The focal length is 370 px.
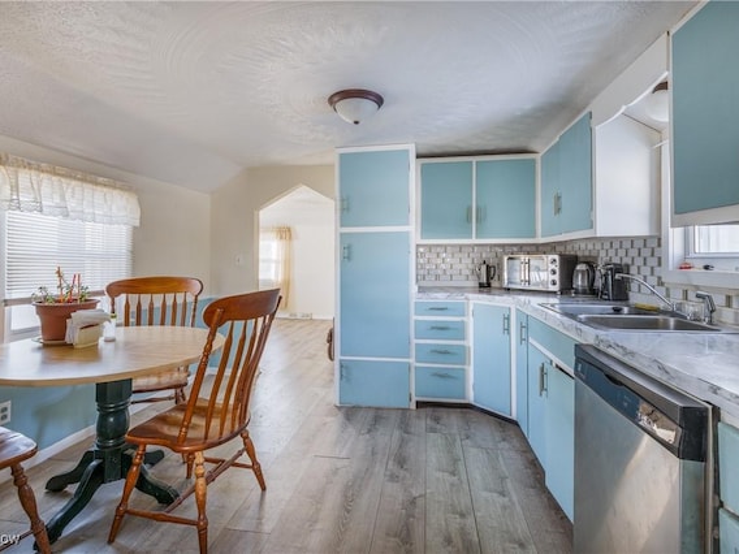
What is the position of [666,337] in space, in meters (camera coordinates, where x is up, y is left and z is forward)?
(-0.21, -1.01, 1.28)

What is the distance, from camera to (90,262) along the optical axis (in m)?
2.69

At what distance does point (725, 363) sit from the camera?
968 millimetres

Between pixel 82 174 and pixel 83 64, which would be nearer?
pixel 83 64

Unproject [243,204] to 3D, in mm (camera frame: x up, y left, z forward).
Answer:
(751, 1307, 3854)

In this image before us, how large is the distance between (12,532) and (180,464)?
71 centimetres

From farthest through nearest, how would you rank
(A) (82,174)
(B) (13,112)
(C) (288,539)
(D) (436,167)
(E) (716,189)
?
(D) (436,167)
(A) (82,174)
(B) (13,112)
(C) (288,539)
(E) (716,189)

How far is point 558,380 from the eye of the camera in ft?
5.64

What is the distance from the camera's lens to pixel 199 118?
250cm

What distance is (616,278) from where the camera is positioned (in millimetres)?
2246

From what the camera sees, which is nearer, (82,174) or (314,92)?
(314,92)

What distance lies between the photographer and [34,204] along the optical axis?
217 centimetres

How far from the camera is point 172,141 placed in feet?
9.46

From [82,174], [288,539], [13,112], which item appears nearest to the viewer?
[288,539]

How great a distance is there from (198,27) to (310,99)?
77 centimetres

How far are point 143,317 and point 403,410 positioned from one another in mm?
2296

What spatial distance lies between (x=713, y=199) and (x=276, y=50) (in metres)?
1.79

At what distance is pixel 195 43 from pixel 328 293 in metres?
6.24

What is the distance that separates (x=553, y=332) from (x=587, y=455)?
0.66m

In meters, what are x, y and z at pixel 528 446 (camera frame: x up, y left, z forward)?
(-1.07, -1.00, 2.36)

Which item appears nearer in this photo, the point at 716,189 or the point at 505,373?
the point at 716,189

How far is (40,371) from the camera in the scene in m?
1.28

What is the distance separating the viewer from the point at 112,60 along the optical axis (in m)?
1.74
